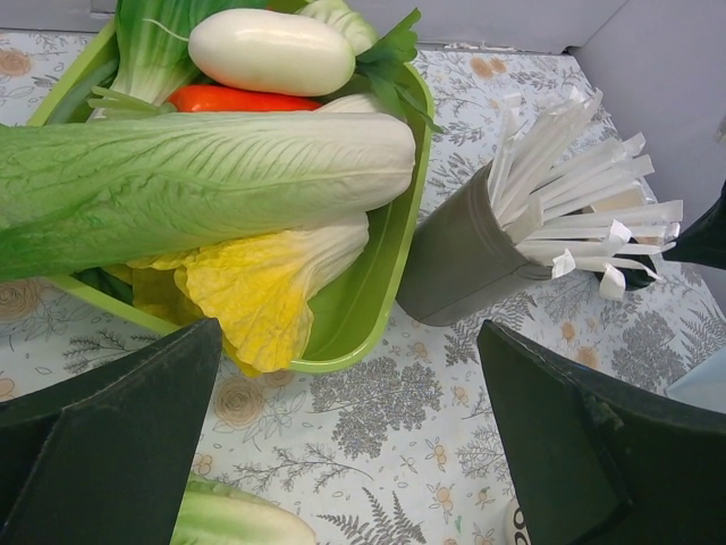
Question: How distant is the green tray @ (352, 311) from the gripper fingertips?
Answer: 9.5 inches

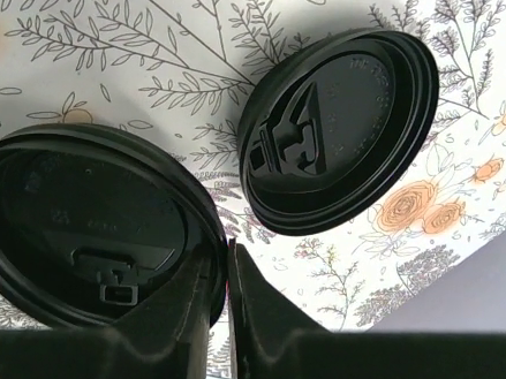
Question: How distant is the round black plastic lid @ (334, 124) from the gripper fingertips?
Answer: 3.1 inches

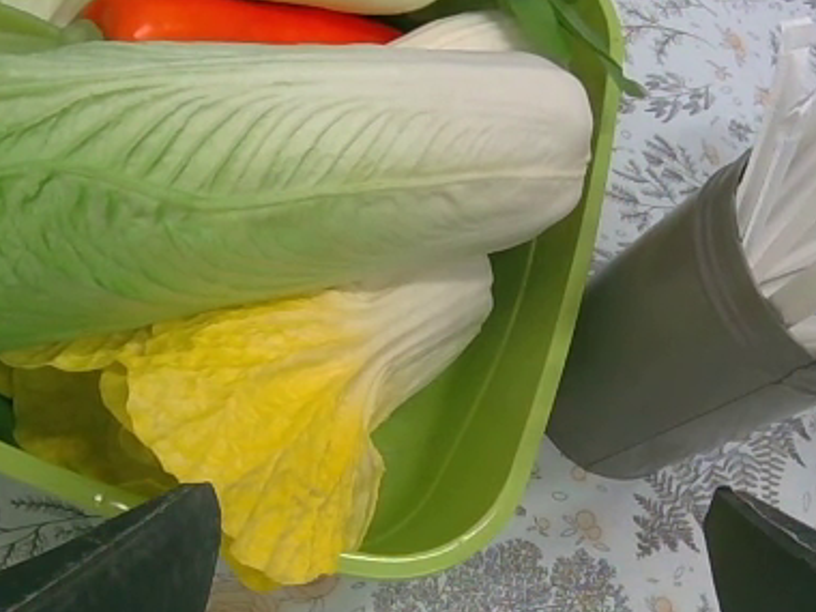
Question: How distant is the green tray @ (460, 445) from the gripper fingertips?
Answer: 8.7 inches

